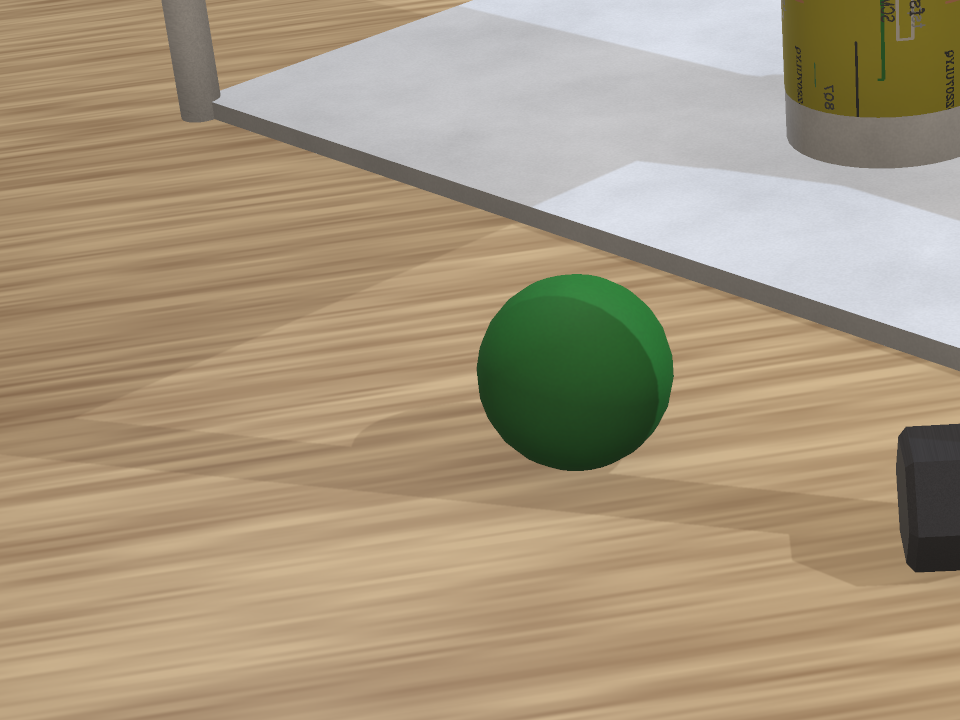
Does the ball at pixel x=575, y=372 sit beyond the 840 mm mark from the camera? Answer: No.
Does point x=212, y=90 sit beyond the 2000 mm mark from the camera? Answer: No.
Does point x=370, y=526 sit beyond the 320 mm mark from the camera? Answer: Yes.
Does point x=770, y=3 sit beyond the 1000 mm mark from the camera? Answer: No.
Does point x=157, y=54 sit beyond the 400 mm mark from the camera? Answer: Yes.
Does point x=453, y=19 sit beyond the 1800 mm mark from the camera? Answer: No.
